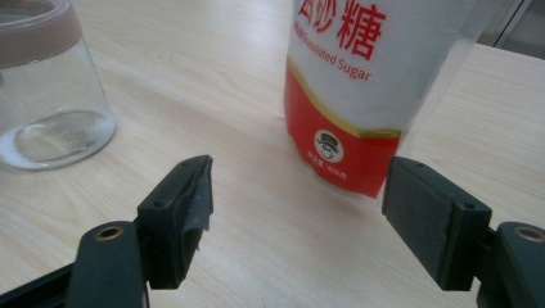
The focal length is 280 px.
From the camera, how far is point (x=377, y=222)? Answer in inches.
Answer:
I'd say 7 inches.
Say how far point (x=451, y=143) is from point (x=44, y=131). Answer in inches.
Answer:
It's about 12 inches.
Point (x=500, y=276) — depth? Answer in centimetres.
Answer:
Looks like 6 centimetres.
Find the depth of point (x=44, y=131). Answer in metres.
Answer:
Its depth is about 0.19 metres.
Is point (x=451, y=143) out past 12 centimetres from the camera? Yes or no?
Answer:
Yes.
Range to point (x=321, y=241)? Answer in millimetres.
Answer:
167 millimetres.
